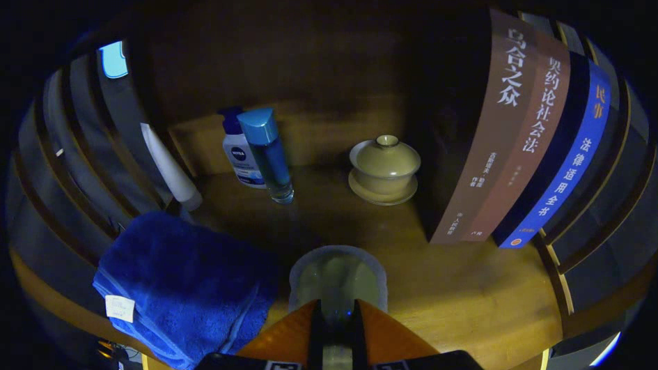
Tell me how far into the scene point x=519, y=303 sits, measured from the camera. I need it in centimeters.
It's 14.2 cm away.
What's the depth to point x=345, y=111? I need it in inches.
Point x=345, y=111 sits about 11.3 in away.
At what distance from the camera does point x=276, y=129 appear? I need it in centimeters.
About 22.6 cm.
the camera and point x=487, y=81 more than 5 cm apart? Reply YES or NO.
YES
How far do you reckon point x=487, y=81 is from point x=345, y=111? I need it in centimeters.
20.5 cm
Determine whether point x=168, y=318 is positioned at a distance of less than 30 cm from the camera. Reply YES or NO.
YES
